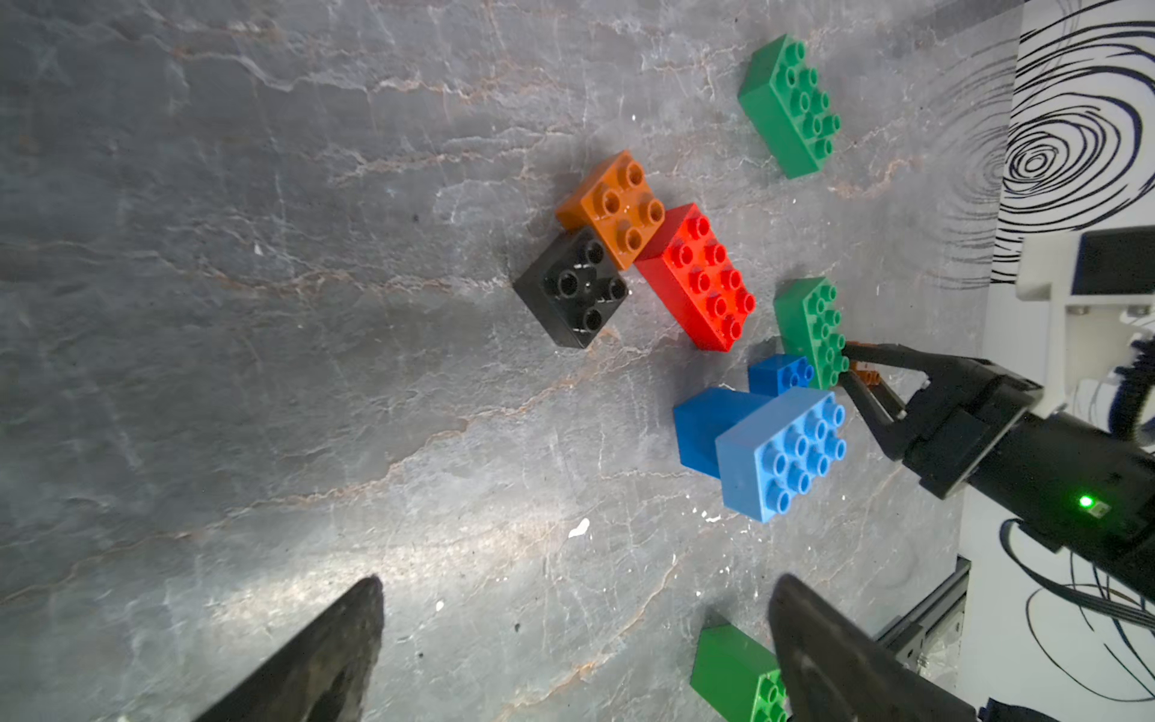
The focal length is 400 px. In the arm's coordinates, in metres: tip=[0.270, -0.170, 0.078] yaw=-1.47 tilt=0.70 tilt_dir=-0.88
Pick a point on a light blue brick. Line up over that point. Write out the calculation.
Light blue brick: at (779, 447)
Where the gripper would land: (466, 490)
Offset right in the picture ≈ 0.112 m
Offset up in the picture ≈ 0.011 m
Picture right, in the arm's axes = (cos(yaw), sin(yaw)) = (cos(-1.47), sin(-1.47)) = (0.101, -0.995)
Picture up, in the arm's axes = (-sin(yaw), cos(yaw)) = (0.995, 0.101)
Move = offset right · picture right + offset up · picture up = 0.112 · (0.101, -0.995) + 0.011 · (0.995, 0.101) = (0.022, -0.110) m
Target = tip + move = (0.270, -0.170) + (0.022, -0.110) = (0.292, -0.280) m
Distance to move = √(0.022² + (-0.110)²) = 0.112 m
Already lined up (within 0.02 m)? 0.112 ≥ 0.02, so no
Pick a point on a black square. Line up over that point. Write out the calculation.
Black square: at (571, 287)
Where the gripper would land: (466, 490)
Offset right in the picture ≈ 0.033 m
Offset up in the picture ≈ 0.071 m
Picture right, in the arm's axes = (cos(yaw), sin(yaw)) = (cos(-1.47), sin(-1.47)) = (0.101, -0.995)
Picture up, in the arm's axes = (-sin(yaw), cos(yaw)) = (0.995, 0.101)
Move = offset right · picture right + offset up · picture up = 0.033 · (0.101, -0.995) + 0.071 · (0.995, 0.101) = (0.074, -0.026) m
Target = tip + move = (0.270, -0.170) + (0.074, -0.026) = (0.344, -0.196) m
Distance to move = √(0.074² + (-0.026)²) = 0.078 m
Already lined up (within 0.02 m)? 0.078 ≥ 0.02, so no
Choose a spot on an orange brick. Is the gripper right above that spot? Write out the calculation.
Orange brick: at (615, 204)
Where the gripper would land: (466, 490)
Offset right in the picture ≈ 0.053 m
Offset up in the picture ≈ 0.101 m
Picture right, in the arm's axes = (cos(yaw), sin(yaw)) = (cos(-1.47), sin(-1.47)) = (0.101, -0.995)
Picture up, in the arm's axes = (-sin(yaw), cos(yaw)) = (0.995, 0.101)
Move = offset right · picture right + offset up · picture up = 0.053 · (0.101, -0.995) + 0.101 · (0.995, 0.101) = (0.106, -0.043) m
Target = tip + move = (0.270, -0.170) + (0.106, -0.043) = (0.376, -0.213) m
Distance to move = √(0.106² + (-0.043)²) = 0.114 m
Lined up (within 0.02 m)? 0.114 ≥ 0.02, so no
